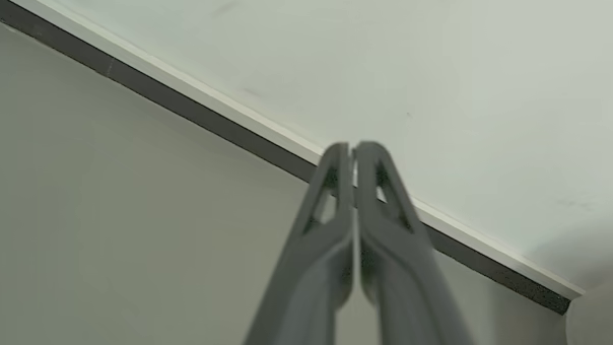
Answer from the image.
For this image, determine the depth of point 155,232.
around 616 mm
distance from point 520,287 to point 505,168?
around 270 mm
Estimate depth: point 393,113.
around 671 mm
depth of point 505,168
around 699 mm
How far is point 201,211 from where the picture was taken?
around 664 mm
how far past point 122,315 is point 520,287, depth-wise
around 313 mm
